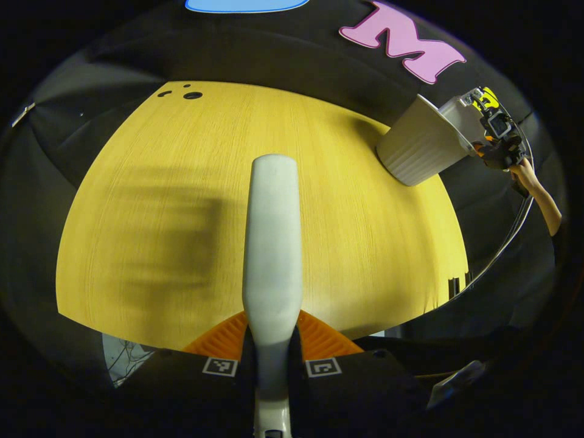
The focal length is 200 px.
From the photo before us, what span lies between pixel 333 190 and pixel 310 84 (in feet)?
1.39

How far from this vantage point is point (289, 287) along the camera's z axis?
104mm

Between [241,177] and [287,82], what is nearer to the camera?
[241,177]

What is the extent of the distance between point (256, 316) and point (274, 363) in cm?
3.9

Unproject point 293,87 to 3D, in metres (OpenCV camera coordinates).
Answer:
(0.021, -0.486, 0.501)

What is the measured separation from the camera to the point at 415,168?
0.43 meters

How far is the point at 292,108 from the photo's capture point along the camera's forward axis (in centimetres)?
48.9

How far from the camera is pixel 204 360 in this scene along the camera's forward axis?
0.06 m

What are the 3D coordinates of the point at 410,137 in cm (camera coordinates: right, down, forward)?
(30.8, -23.4, 38.8)

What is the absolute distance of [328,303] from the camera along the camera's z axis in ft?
0.96

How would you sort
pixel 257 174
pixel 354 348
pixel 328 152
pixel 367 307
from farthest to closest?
pixel 328 152, pixel 367 307, pixel 257 174, pixel 354 348

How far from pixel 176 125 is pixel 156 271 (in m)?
0.36

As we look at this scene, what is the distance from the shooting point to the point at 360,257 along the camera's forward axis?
351mm

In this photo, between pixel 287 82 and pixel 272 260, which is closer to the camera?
pixel 272 260

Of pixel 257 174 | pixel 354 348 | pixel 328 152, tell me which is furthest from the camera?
pixel 328 152

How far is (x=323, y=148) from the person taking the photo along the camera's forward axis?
1.472ft

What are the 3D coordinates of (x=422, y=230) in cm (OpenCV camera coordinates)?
(37.3, 3.5, 46.3)

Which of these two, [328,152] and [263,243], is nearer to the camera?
[263,243]

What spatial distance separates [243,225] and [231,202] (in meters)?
0.05

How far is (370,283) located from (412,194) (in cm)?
35.7

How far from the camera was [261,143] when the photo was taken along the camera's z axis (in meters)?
0.39

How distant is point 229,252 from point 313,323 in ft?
0.64

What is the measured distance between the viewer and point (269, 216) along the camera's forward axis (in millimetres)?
120
